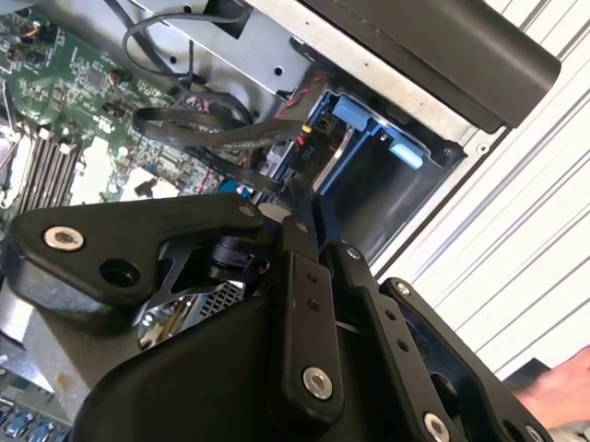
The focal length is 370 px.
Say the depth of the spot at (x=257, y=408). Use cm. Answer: 6.4 centimeters
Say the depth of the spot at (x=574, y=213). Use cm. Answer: 32.5 centimeters
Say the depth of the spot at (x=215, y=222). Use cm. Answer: 10.1 centimeters
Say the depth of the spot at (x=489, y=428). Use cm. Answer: 7.9 centimeters
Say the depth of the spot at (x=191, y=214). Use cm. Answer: 9.9 centimeters
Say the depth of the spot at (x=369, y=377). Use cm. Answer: 8.1 centimeters
